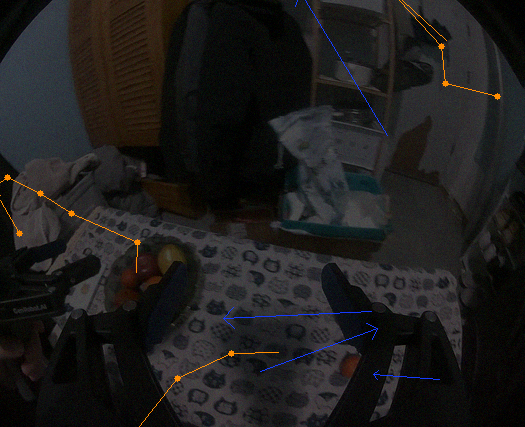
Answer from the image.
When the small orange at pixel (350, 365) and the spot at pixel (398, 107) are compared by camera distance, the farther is the spot at pixel (398, 107).
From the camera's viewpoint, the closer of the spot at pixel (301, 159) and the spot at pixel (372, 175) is the spot at pixel (301, 159).
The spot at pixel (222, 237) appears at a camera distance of 48.4 cm.
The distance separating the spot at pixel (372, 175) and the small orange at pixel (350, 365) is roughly 70.0 cm.
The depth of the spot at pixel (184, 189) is 91.1 cm.
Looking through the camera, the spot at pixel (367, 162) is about 68.5 cm away.
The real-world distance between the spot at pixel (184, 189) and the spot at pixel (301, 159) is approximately 58.9 cm.
